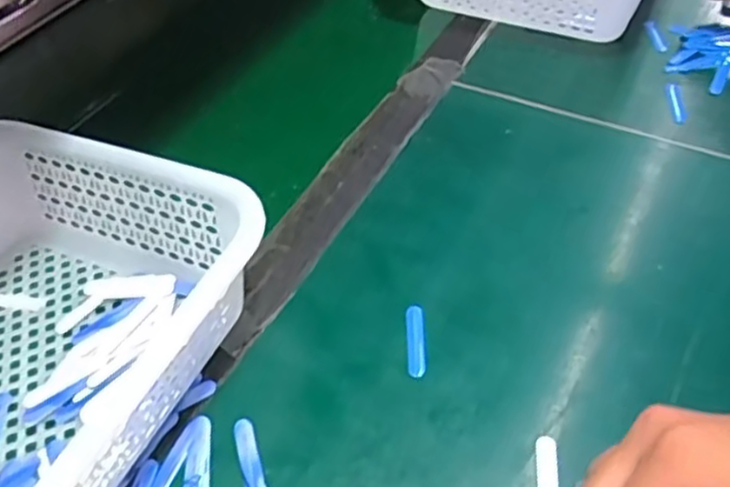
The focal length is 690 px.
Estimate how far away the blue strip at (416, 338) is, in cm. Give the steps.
Opposite edges: (414, 305), (417, 379)
Real span ≈ 4.7 cm
Span in pixels = √((417 − 414)² + (379 − 305)²) = 74 px
Distance = focal length × real span ÷ span in pixels = 690 × 4.7 ÷ 74 = 43.8 cm
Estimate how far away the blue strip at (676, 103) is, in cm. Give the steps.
Opposite edges: (671, 82), (681, 124)
Real span ≈ 3.7 cm
Span in pixels = √((681 − 671)² + (124 − 82)²) = 43 px
Distance = focal length × real span ÷ span in pixels = 690 × 3.7 ÷ 43 = 59.4 cm
